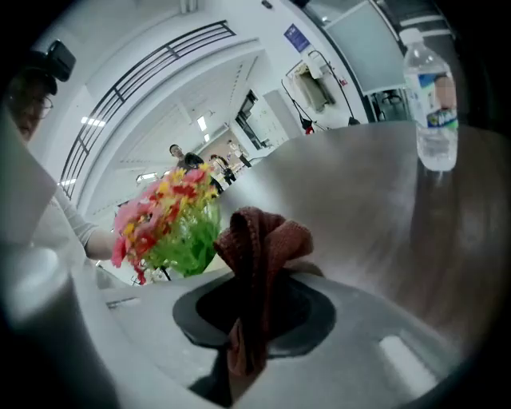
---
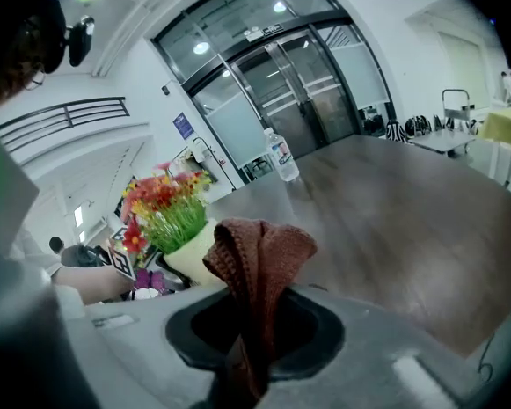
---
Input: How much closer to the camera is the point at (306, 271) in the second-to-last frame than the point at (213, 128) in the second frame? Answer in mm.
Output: 2311 mm
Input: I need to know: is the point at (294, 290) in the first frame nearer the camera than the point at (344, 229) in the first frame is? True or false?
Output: True
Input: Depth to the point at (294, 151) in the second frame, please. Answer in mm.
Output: 2479 mm
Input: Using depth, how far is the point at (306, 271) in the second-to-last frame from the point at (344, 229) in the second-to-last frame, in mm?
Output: 74 mm
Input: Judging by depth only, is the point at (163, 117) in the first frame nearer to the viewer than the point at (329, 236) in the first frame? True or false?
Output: False
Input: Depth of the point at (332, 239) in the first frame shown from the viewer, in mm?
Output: 140 mm
